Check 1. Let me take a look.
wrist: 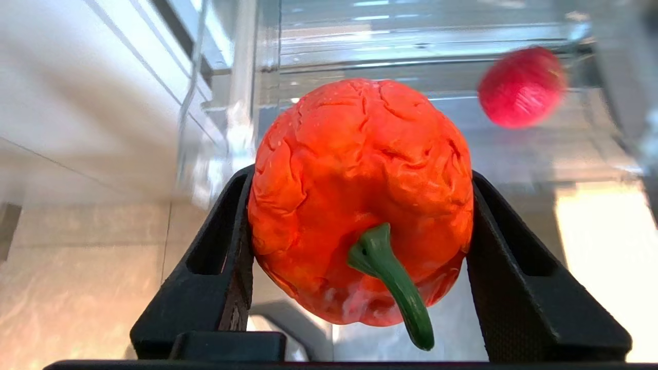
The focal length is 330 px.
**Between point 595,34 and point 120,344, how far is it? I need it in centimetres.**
approximately 147.2 cm

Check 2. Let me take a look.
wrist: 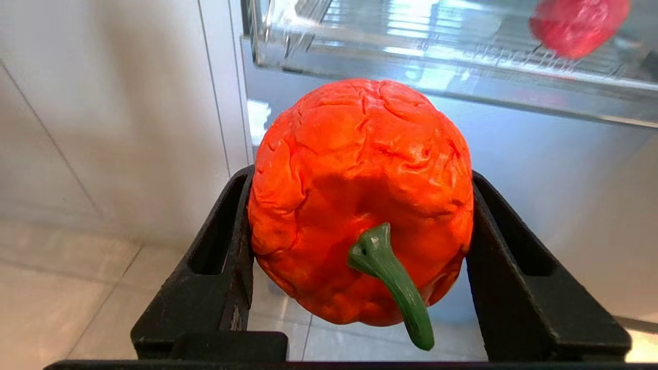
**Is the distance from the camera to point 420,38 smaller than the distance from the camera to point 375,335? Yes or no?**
yes

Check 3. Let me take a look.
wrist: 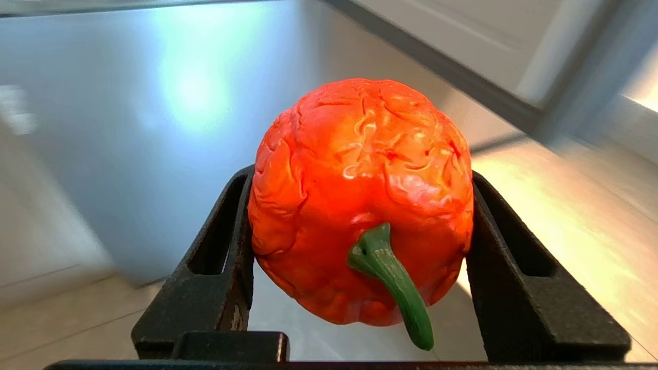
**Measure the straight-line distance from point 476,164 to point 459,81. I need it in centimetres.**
approximately 126.0 cm

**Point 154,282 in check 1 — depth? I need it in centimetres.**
approximately 118.0 cm

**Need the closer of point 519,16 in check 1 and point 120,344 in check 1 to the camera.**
point 519,16 in check 1

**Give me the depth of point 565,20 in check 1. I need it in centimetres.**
approximately 41.6 cm

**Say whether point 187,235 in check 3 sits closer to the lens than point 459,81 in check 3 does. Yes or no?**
no

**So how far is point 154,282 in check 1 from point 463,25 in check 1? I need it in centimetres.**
approximately 123.1 cm

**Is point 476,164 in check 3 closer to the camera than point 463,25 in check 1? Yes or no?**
no

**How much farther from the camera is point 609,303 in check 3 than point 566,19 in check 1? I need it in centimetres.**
65.4 cm

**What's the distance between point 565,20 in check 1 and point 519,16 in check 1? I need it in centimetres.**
approximately 5.5 cm

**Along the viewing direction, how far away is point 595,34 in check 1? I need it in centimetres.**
approximately 39.5 cm

